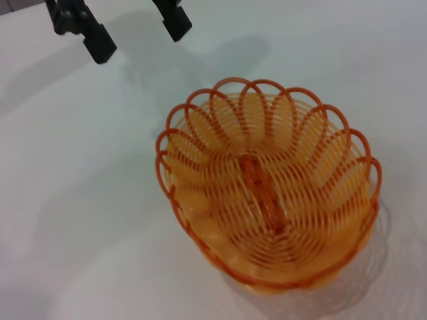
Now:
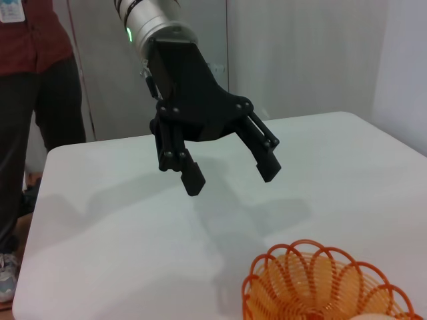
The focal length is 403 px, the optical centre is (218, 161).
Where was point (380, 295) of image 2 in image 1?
[314, 119]
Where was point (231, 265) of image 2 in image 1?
[163, 128]
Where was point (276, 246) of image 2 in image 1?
[196, 93]
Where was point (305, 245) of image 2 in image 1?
[241, 90]
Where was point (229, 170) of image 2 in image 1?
[152, 27]
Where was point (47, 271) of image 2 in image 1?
out of view
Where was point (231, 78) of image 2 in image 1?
out of view
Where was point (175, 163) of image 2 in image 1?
moved
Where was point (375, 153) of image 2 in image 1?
out of view
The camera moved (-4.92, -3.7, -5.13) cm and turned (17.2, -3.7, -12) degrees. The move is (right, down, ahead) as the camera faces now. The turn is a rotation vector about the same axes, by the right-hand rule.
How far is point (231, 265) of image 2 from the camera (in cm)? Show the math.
Same point in image 1: (163, 128)
Lens distortion: small
Corrected for the turn = (163, 128) rotated by (-17.2, 3.7, 12) degrees = (184, 241)
Parallax in x = 184 − 231 = -47 px
Pixels from centre = 184 − 218 = -34 px
Depth = (focal length × move right − pixels from centre × move ahead) ÷ parallax = (403 × (-4.92) − (-34) × (-5.13)) ÷ (-47) = (-1982.76 − 174.42) ÷ (-47) = -2157.18 ÷ (-47) = 45.9 cm
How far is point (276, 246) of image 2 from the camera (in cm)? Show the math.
Same point in image 1: (196, 93)
Lens distortion: small
Corrected for the turn = (196, 93) rotated by (-17.2, 3.7, 12) degrees = (224, 214)
Parallax in x = 224 − 276 = -52 px
Pixels from centre = 224 − 218 = 6 px
Depth = (focal length × move right − pixels from centre × move ahead) ÷ parallax = (403 × (-4.92) − 6 × (-5.13)) ÷ (-52) = (-1982.76 − (-30.78)) ÷ (-52) = -1951.98 ÷ (-52) = 37.5 cm
